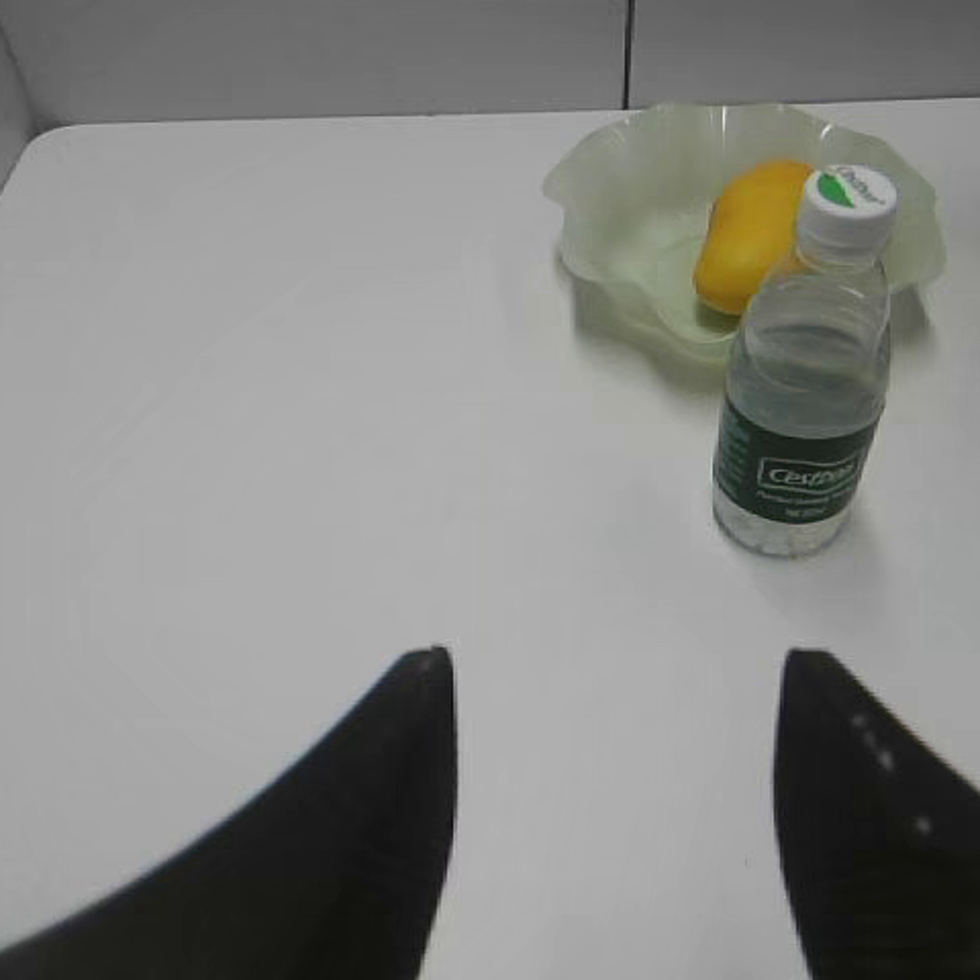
Input: Let me know if the bottle near [811, 348] or the mango near [752, 215] is nearer to the fingertips. Use a full sentence.
Output: Between the bottle near [811, 348] and the mango near [752, 215], my fingertips are closest to the bottle.
